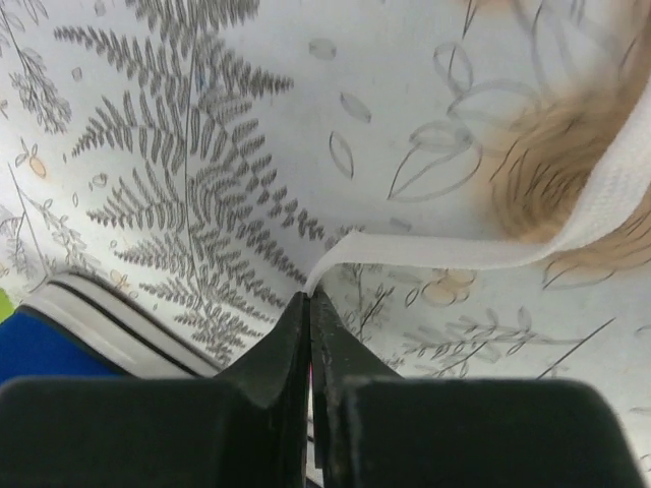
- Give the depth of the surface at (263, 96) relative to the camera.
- 11.4 centimetres.
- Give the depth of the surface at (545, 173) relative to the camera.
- 9.8 centimetres.
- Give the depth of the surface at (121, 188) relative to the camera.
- 15.9 centimetres.
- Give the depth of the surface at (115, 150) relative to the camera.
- 14.9 centimetres.
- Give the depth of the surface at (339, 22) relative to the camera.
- 9.7 centimetres.
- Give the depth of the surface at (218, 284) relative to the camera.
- 16.9 centimetres.
